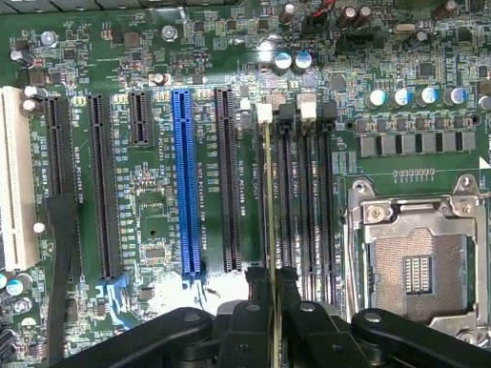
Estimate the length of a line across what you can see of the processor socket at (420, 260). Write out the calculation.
Real size: about 7.6 cm
Edges: (345, 263), (486, 259)
Size in the image = sqrt((486 - 345)^2 + (263 - 259)^2) = 141 px
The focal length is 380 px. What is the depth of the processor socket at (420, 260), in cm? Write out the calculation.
Depth = focal length * real size / size in the image = 380 * 7.6 / 141 = 20.5 cm
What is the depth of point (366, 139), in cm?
19.0
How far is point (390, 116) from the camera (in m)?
0.192
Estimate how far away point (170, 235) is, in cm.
19.0
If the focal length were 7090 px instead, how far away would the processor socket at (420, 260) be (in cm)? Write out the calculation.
Depth = focal length * real size / size in the image = 7090 * 7.6 / 141 = 382.2 cm
